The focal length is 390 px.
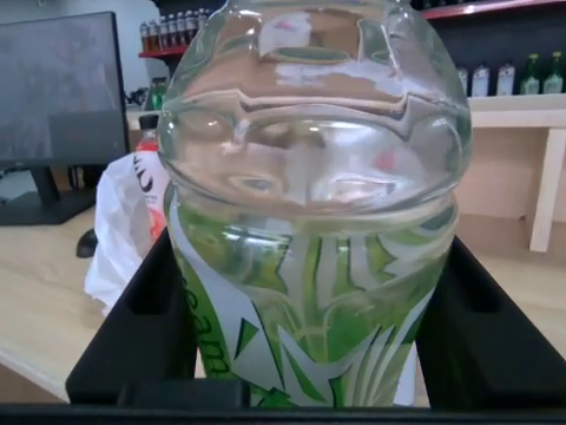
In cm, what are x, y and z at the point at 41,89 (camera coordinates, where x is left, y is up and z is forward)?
(50.0, 25.6, 78.6)

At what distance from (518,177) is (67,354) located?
632mm

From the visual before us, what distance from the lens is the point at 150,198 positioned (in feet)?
1.71

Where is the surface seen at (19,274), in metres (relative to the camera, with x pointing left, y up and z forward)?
(0.420, -0.099, 0.604)

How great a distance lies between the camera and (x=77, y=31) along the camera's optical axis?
750 mm

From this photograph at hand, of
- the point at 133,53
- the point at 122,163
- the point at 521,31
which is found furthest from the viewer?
the point at 133,53

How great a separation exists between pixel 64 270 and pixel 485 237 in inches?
24.75

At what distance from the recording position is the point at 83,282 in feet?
1.82

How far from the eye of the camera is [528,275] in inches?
17.77

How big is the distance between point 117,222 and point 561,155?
0.59 metres

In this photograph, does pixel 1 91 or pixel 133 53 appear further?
pixel 133 53

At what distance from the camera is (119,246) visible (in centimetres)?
51.2

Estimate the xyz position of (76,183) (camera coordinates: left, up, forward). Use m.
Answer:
(0.528, 0.074, 0.973)

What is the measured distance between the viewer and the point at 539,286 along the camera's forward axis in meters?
0.43

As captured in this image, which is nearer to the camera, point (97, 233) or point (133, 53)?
point (97, 233)

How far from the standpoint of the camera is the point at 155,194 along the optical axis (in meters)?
0.52

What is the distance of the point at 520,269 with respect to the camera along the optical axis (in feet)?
1.53

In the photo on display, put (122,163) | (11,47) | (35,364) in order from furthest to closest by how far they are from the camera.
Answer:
(11,47)
(122,163)
(35,364)

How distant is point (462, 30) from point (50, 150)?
1938 millimetres

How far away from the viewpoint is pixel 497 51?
6.216ft

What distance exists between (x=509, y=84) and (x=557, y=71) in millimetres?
175

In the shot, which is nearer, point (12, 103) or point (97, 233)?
point (97, 233)

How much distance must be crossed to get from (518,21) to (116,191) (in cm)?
201.8
